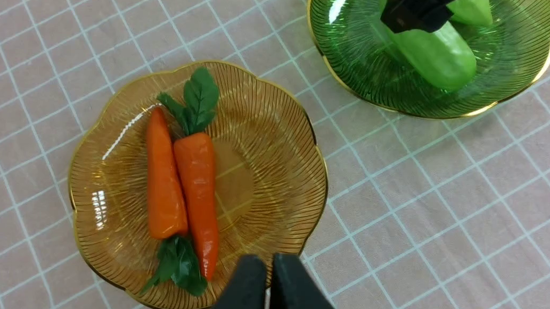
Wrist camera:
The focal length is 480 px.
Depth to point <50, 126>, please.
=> roughly 526 millimetres
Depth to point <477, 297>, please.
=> roughly 447 millimetres
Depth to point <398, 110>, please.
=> roughly 469 millimetres
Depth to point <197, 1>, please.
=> roughly 573 millimetres
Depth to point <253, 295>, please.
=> roughly 92 millimetres
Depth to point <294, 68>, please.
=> roughly 535 millimetres
